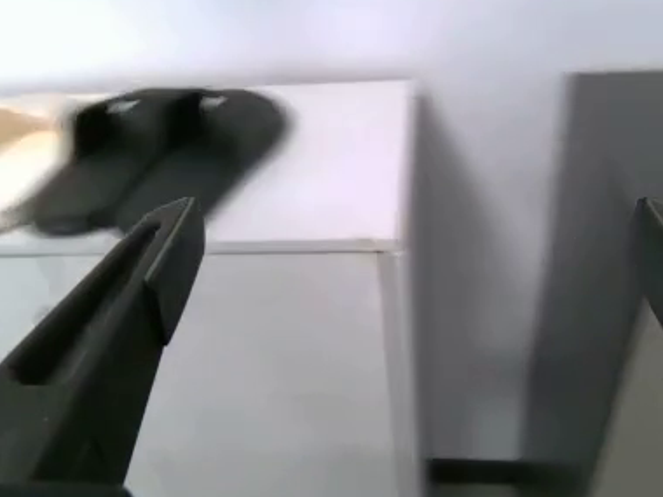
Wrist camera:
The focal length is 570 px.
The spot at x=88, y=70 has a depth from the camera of 23.3 in.
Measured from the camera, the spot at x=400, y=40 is 21.4 in away.
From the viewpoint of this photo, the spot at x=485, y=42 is 21.1 in away.
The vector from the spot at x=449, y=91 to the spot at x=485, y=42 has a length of 2.3 in.
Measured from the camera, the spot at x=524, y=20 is 20.4 in away.
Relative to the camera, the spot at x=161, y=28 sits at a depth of 22.0 in.
